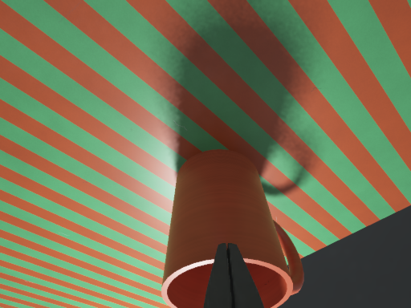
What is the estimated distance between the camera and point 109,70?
140 mm

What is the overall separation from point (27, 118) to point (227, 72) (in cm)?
14.0

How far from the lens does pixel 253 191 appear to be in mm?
147

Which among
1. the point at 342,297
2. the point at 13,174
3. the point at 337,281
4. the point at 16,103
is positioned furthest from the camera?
the point at 342,297

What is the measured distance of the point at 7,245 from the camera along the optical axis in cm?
24.3

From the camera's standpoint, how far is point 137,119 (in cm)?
15.9

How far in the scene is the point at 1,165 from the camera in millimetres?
181

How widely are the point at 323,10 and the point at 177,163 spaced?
13.5 centimetres

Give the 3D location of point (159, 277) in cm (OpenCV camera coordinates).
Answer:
(-5.8, 15.4, 28.4)

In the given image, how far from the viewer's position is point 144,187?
0.20 metres

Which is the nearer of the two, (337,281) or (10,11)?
(10,11)

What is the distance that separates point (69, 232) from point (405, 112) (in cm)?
30.6

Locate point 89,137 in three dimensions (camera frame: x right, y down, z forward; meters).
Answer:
(-0.085, -0.012, 0.167)

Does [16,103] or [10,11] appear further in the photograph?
[16,103]

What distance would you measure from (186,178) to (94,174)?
0.265ft

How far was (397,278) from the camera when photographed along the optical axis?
5.142 feet

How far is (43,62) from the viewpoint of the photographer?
0.14 metres
